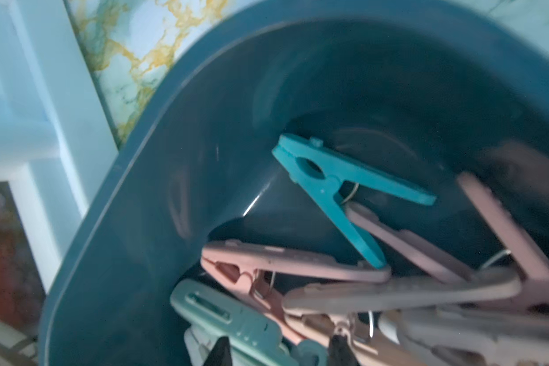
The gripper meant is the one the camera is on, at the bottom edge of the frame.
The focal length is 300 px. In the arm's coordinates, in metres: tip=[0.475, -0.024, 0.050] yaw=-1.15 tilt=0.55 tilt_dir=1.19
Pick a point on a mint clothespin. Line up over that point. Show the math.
Mint clothespin: at (238, 327)
Spot straight below the gripper: (291, 324)
Offset right in the image ≈ -0.019 m
Offset up in the image ≈ -0.004 m
Image right, in the arm's axes = (cos(yaw), sin(yaw)) = (cos(-1.15), sin(-1.15)) = (0.408, -0.913)
Image up, in the arm's axes = (-sin(yaw), cos(yaw)) = (0.913, 0.408)
Move = offset right · image right + offset up · image up = -0.019 · (0.408, -0.913) + (-0.004) · (0.913, 0.408) = (-0.011, 0.016) m
Target = tip + move = (0.475, -0.024) + (-0.011, 0.016) = (0.464, -0.008) m
Distance to move = √((-0.011)² + 0.016²) = 0.019 m
Lined up before the move (within 0.02 m)? 0.019 < 0.02, so yes
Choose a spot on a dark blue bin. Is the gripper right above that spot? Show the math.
Dark blue bin: at (113, 246)
Spot straight below the gripper: (291, 324)
Offset right in the image ≈ -0.043 m
Offset up in the image ≈ 0.032 m
Image right, in the arm's axes = (cos(yaw), sin(yaw)) = (cos(-1.15), sin(-1.15)) = (0.408, -0.913)
Image up, in the arm's axes = (-sin(yaw), cos(yaw)) = (0.913, 0.408)
Move = offset right · image right + offset up · image up = -0.043 · (0.408, -0.913) + 0.032 · (0.913, 0.408) = (0.012, 0.052) m
Target = tip + move = (0.475, -0.024) + (0.012, 0.052) = (0.487, 0.028) m
Distance to move = √(0.012² + 0.052²) = 0.053 m
Lined up (within 0.02 m)? 0.053 ≥ 0.02, so no
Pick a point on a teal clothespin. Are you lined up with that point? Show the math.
Teal clothespin: at (331, 191)
Spot straight below the gripper: (291, 324)
Offset right in the image ≈ 0.014 m
Offset up in the image ≈ 0.048 m
Image right, in the arm's axes = (cos(yaw), sin(yaw)) = (cos(-1.15), sin(-1.15)) = (0.408, -0.913)
Image up, in the arm's axes = (-sin(yaw), cos(yaw)) = (0.913, 0.408)
Move = offset right · image right + offset up · image up = 0.014 · (0.408, -0.913) + 0.048 · (0.913, 0.408) = (0.050, 0.007) m
Target = tip + move = (0.475, -0.024) + (0.050, 0.007) = (0.525, -0.017) m
Distance to move = √(0.050² + 0.007²) = 0.050 m
Lined up (within 0.02 m)? 0.050 ≥ 0.02, so no
